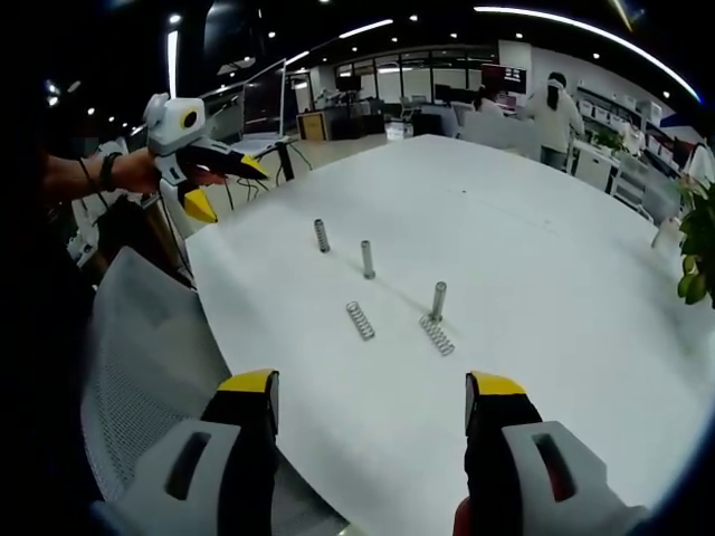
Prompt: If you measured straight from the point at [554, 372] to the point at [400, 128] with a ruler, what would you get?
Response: About 5.520 m, straight-line.

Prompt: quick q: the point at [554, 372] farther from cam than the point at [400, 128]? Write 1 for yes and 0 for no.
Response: 0

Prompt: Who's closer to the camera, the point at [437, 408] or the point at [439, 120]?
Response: The point at [437, 408] is closer to the camera.

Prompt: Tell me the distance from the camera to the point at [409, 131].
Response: I'd say 4.399 m.

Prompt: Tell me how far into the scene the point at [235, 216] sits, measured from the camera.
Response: Maybe 0.560 m.

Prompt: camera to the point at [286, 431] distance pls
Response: Around 0.187 m.

